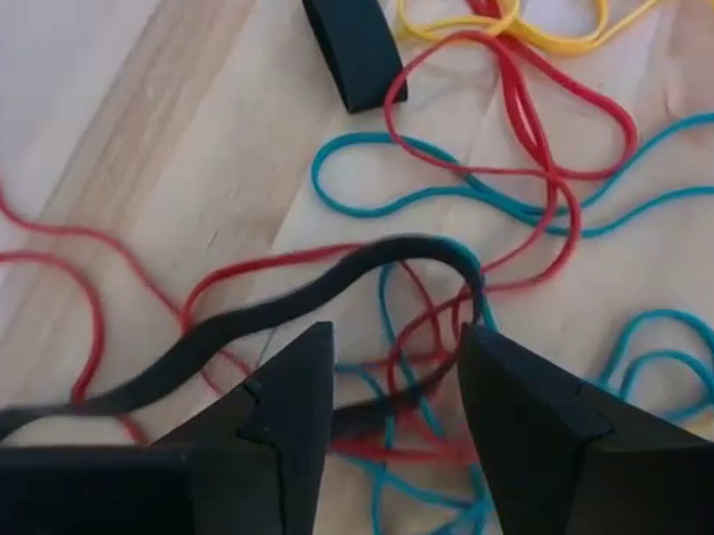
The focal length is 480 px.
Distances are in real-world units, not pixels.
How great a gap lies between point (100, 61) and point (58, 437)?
0.408 ft

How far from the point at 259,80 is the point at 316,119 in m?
0.025

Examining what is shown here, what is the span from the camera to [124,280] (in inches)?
5.78

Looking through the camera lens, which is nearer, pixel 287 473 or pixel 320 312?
pixel 287 473

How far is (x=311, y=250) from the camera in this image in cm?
14.7

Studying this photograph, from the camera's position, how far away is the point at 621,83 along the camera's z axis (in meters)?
0.158

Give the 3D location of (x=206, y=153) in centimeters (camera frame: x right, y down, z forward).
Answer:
(-4.9, -3.7, 15.7)

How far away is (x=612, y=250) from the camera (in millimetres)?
143

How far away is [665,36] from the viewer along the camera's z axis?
16.2cm

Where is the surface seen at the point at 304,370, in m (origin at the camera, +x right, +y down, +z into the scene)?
(-0.008, 0.017, 0.078)

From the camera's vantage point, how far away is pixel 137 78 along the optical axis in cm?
16.6

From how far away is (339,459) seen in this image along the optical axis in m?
0.131

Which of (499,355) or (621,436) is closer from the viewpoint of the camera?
(621,436)

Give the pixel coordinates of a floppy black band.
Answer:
[332, 283]

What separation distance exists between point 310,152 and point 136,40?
7.8 cm

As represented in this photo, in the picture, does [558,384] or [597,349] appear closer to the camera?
[558,384]

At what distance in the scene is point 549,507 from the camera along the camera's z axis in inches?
2.72

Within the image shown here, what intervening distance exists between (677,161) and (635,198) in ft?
0.064
